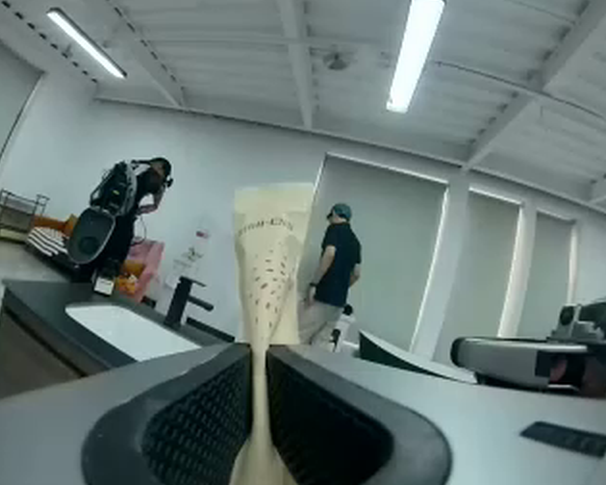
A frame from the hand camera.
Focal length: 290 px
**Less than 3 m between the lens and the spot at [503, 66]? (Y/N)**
Y

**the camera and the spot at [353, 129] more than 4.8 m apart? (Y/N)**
N

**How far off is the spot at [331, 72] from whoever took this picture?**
about 2.7 m

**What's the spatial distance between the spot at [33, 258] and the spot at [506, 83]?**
about 5.8 m

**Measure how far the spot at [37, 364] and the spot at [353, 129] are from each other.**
about 3.7 m

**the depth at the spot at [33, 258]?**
about 3.1 m

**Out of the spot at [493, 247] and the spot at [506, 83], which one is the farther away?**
the spot at [493, 247]

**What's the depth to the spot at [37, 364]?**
about 0.6 m

